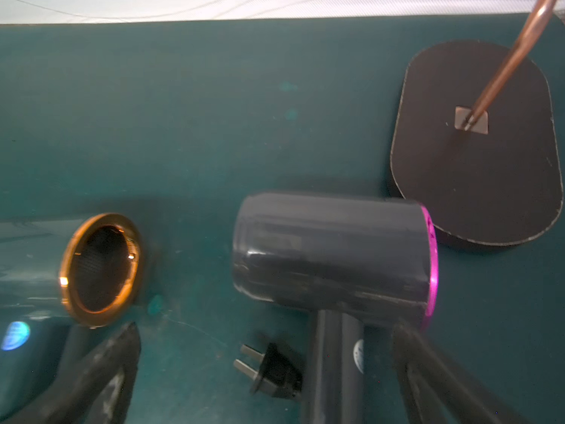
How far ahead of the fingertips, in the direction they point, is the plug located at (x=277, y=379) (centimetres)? About 3.8 cm
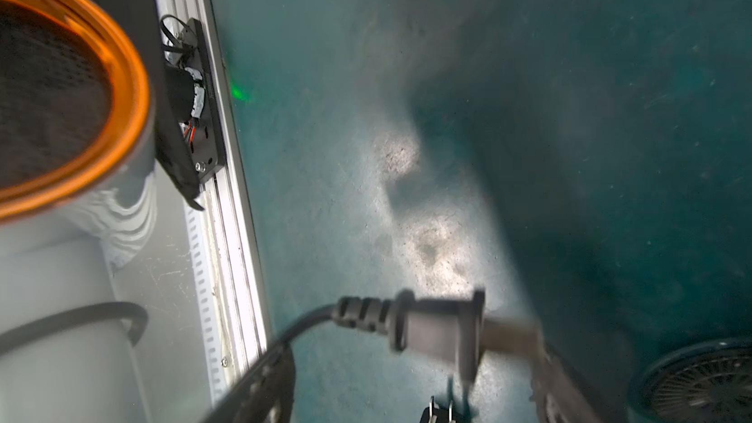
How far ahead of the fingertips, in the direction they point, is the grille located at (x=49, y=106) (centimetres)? About 2.3 cm
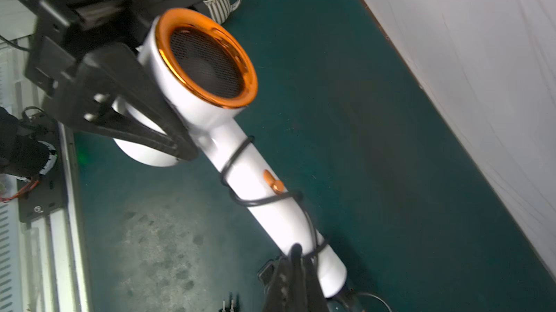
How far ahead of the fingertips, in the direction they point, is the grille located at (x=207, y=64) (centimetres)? About 10.2 cm
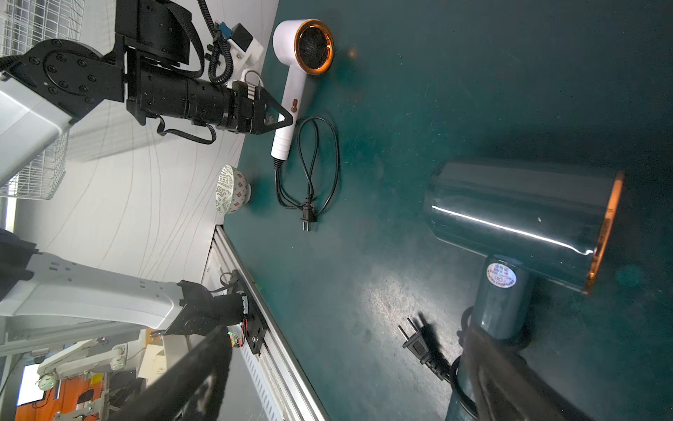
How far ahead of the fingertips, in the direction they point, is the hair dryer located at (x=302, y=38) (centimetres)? About 41.8 cm
